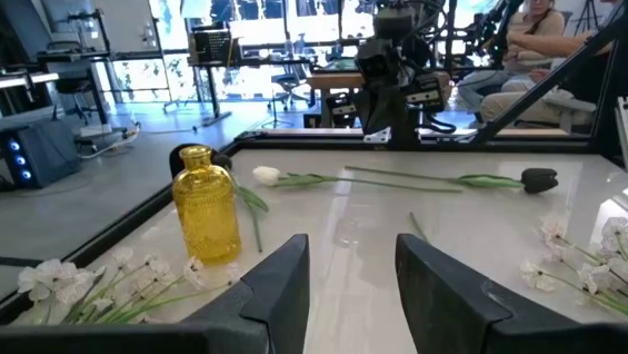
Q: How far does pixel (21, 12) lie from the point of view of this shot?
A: Roughly 128.0 inches.
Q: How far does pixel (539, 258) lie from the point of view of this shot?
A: Roughly 15.1 inches.
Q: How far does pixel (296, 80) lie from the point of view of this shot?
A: Roughly 162.0 inches.
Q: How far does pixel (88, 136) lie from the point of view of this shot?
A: Roughly 138.0 inches.
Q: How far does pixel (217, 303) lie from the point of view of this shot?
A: Roughly 2.6 inches.
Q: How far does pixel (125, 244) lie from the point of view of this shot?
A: Roughly 18.0 inches.
